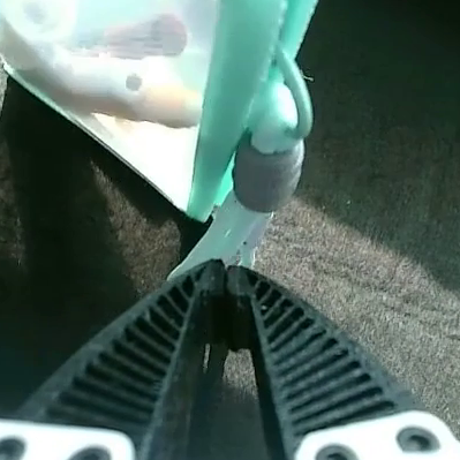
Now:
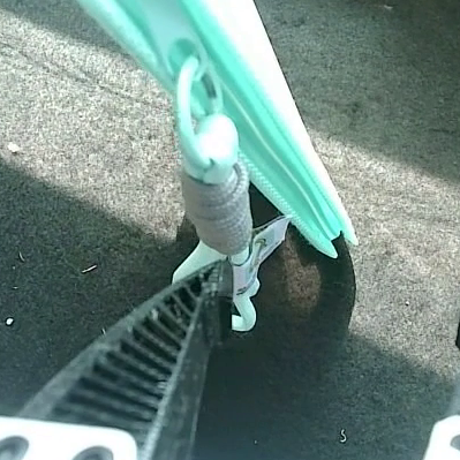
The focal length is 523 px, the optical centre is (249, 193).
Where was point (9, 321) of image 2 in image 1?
out of view
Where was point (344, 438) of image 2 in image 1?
hidden
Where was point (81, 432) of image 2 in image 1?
on the gripper
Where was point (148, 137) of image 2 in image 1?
out of view
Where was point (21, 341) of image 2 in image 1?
out of view
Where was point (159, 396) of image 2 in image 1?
on the gripper
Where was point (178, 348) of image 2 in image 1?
on the gripper
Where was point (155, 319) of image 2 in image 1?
on the gripper
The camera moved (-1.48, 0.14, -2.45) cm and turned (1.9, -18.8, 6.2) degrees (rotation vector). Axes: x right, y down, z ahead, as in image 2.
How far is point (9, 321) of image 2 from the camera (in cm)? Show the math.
Match in image 1: out of view, so can't triangulate
Depth: about 26.2 cm
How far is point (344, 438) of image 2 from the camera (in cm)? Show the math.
Match in image 1: hidden, so can't triangulate
Depth: about 23.6 cm
